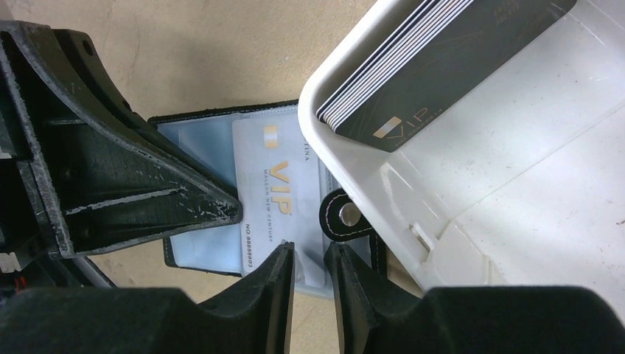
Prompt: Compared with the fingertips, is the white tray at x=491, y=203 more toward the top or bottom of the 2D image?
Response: The white tray at x=491, y=203 is nearer the top of the 2D image than the fingertips.

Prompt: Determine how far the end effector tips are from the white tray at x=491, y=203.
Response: Around 3.3 in, I'd say.

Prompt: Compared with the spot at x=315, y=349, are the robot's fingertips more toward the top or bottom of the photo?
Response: The robot's fingertips are closer to the top edge than the spot at x=315, y=349.

